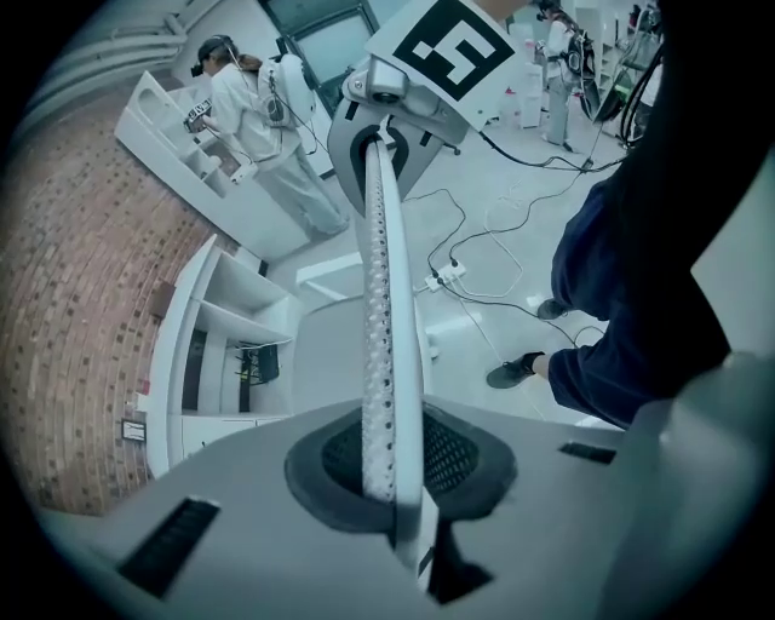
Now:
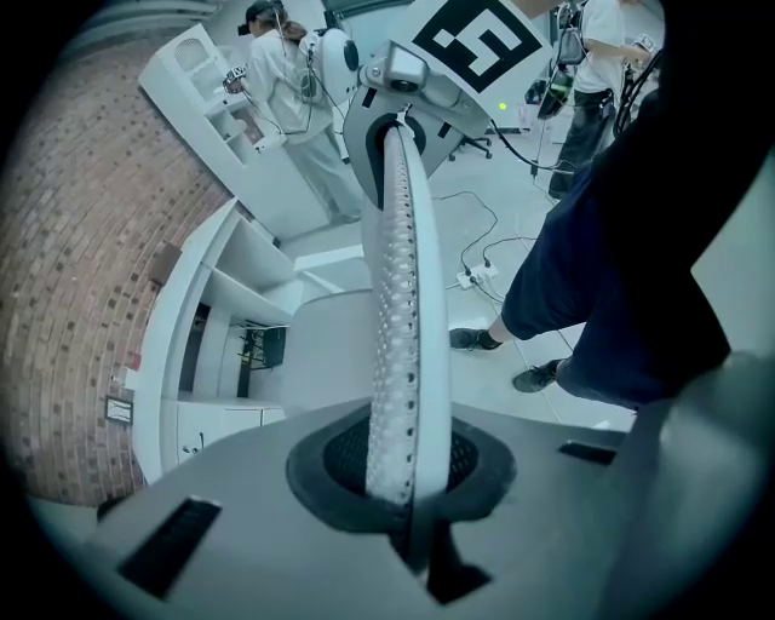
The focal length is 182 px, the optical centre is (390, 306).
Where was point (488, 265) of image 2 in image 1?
[455, 265]
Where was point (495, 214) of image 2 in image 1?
[464, 211]
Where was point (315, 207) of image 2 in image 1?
[294, 228]
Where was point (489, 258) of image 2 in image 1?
[456, 257]
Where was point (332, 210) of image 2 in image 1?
[310, 229]
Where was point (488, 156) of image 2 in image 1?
[456, 153]
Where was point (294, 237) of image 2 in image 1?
[281, 258]
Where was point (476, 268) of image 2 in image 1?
[443, 269]
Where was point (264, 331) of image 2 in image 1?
[258, 349]
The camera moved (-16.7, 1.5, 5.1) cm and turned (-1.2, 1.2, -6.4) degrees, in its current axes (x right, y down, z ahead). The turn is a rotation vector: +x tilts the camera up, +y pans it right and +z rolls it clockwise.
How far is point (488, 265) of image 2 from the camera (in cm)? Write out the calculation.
Match in image 1: (455, 265)
Lens distortion: too large to triangulate
Depth by eye ≈ 89.9 cm
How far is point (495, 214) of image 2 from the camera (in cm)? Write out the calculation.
Match in image 1: (464, 211)
Lens distortion: too large to triangulate
Depth by eye ≈ 106.3 cm
